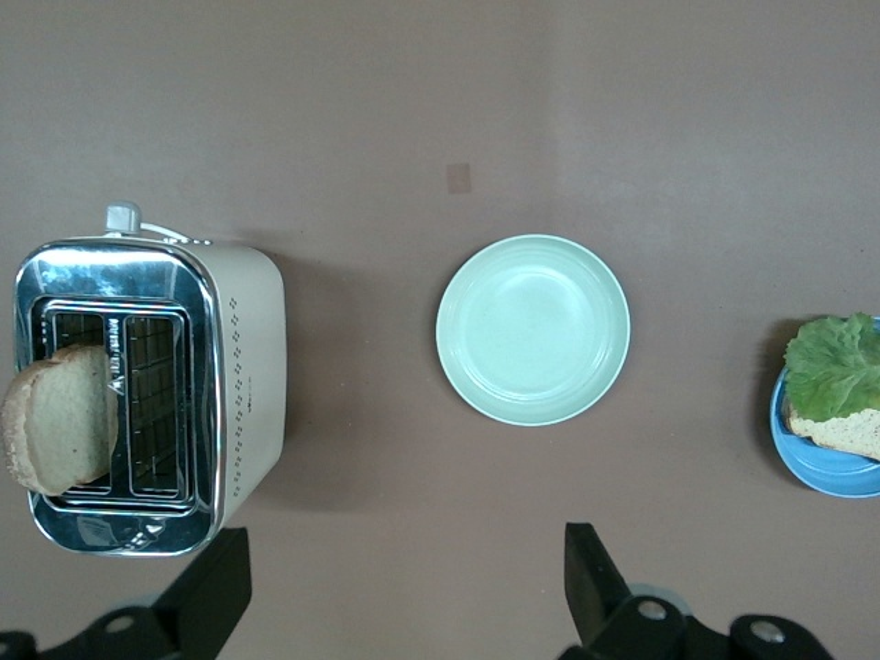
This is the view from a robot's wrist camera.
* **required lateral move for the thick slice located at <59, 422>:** left
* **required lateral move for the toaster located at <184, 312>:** left
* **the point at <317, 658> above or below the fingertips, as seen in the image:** below
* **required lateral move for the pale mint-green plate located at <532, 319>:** right
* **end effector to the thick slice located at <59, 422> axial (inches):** 8.2
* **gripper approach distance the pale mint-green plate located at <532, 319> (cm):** 40.1
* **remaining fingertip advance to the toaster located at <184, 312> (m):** 0.227
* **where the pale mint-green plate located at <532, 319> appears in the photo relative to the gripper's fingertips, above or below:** above
